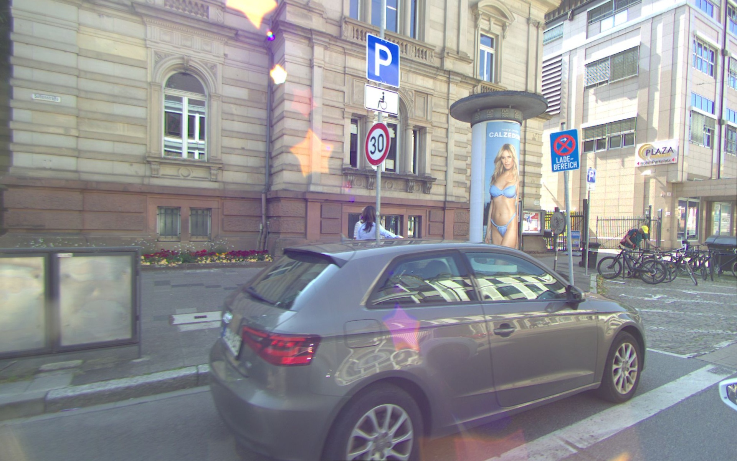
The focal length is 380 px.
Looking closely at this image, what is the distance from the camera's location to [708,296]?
29.2 feet

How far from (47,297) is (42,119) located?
27.3 ft

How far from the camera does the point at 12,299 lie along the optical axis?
341 cm

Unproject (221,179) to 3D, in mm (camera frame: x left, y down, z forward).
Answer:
(4544, -1569, 11448)

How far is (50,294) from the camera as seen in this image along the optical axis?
3.51 metres

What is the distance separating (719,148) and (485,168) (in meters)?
27.5

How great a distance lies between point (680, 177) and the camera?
75.9 feet

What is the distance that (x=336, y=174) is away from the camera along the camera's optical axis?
11.8 metres

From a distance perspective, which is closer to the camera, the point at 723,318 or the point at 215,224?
the point at 723,318

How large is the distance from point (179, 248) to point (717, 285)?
1526cm

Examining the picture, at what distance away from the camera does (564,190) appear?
2877 cm

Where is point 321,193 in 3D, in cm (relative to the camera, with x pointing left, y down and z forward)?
(150, -115, 1131)

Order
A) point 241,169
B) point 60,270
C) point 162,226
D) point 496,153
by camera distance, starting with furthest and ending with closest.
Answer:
point 241,169, point 162,226, point 496,153, point 60,270

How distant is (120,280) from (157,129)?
27.2ft

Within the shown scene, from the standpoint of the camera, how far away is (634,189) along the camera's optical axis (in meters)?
24.5

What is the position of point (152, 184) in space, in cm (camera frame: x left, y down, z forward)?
(600, -128, 1038)

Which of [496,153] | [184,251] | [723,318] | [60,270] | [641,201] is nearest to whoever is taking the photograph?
[60,270]

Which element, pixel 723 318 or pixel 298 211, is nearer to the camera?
pixel 723 318

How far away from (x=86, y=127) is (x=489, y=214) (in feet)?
34.4

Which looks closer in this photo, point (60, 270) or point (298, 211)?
point (60, 270)

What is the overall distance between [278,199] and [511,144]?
6486mm

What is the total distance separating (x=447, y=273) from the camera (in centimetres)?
276

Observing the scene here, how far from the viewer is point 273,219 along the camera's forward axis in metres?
11.3
